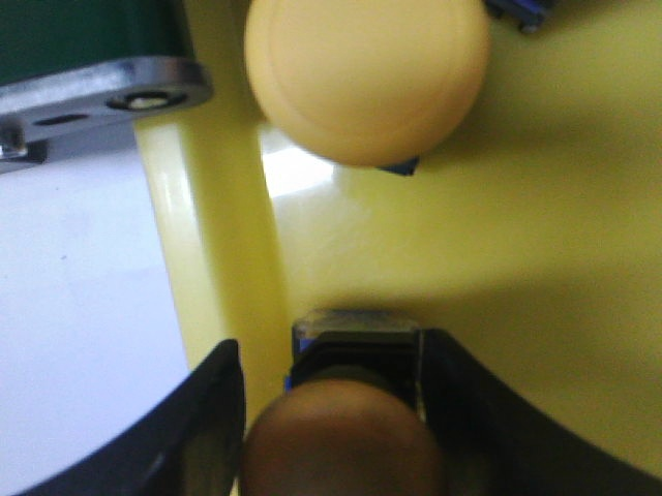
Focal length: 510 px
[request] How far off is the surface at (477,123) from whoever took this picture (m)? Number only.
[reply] 0.153
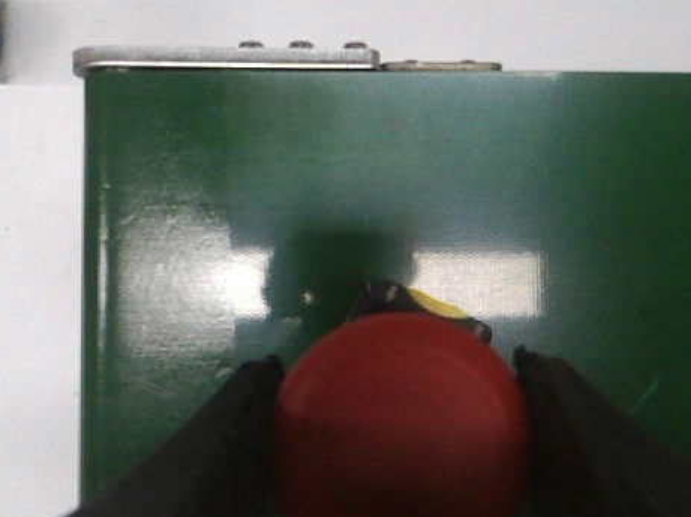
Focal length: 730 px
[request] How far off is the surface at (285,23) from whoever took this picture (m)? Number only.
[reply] 0.266
